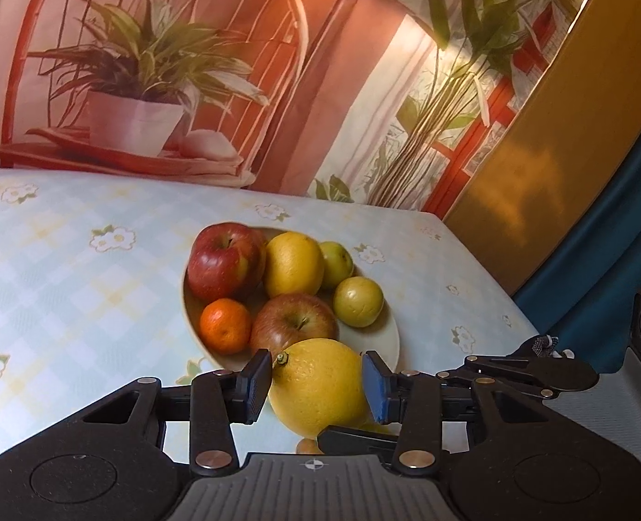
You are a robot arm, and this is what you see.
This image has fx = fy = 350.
the flowered tablecloth located at 68,287 z distance from camera - 22 cm.
point 207,93 depth value - 42 cm.
distance from camera to the large yellow citrus located at 317,393 - 15 cm.
more distant: point 62,77 or point 162,146 - Point 162,146.
camera range to point 183,404 - 9 cm.
Euclidean distance the large yellow citrus located at 317,393 to the flowered tablecloth located at 68,287 - 21 cm.
point 211,122 z-depth - 45 cm.
point 349,80 depth (from camera) - 49 cm.
